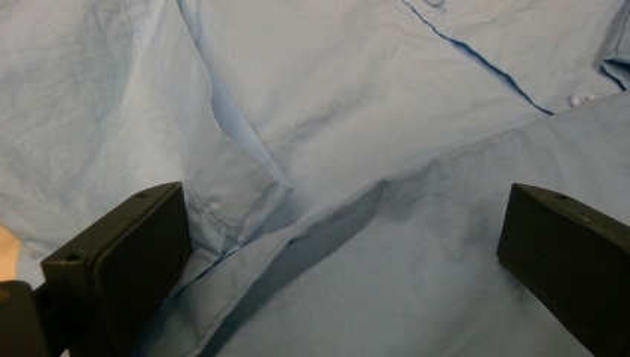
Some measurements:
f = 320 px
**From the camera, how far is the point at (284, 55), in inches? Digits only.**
5.8

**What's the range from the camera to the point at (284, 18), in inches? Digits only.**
6.2

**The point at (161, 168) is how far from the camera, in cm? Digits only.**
9.9

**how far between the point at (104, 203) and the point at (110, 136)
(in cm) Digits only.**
2.6

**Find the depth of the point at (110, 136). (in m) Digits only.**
0.107

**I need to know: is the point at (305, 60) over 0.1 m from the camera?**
Yes

